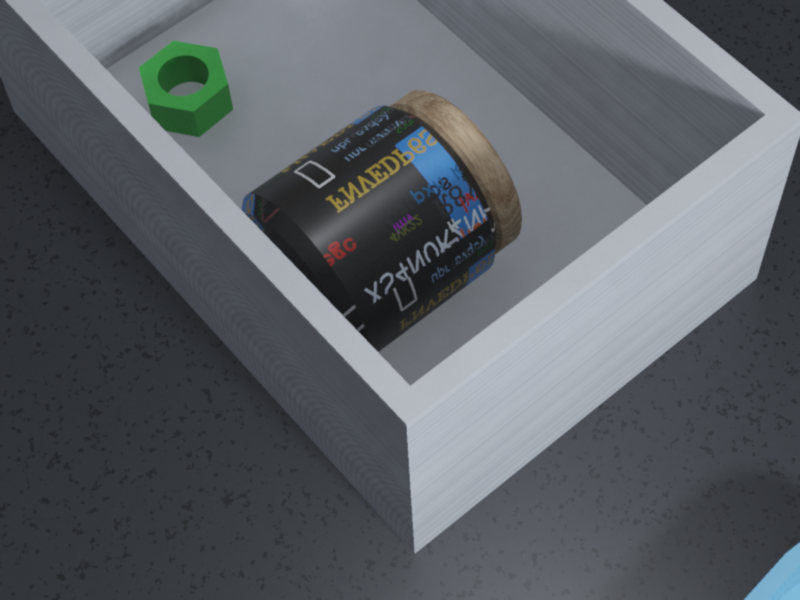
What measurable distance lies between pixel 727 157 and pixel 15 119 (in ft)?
1.163

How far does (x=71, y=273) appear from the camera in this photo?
2.429 feet

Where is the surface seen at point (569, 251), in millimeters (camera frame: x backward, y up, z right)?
(-735, 22, 76)

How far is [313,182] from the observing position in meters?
0.656

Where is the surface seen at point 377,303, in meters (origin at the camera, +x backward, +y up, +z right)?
(-0.652, -0.001, -0.009)

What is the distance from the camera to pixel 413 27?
2.635 feet

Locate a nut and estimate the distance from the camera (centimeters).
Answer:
(183,70), 78.2 centimeters

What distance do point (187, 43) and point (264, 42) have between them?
0.141 feet

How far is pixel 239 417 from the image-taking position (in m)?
0.701

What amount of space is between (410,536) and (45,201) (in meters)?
0.245

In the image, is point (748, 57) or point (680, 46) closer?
point (680, 46)

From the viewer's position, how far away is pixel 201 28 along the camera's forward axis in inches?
31.77

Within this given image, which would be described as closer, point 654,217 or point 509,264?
point 654,217

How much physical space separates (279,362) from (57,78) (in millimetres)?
150

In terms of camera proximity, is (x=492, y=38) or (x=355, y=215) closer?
(x=355, y=215)

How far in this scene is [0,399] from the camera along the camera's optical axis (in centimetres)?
70.9

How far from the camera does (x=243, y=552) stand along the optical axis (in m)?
0.669

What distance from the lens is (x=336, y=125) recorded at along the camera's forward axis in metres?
0.774
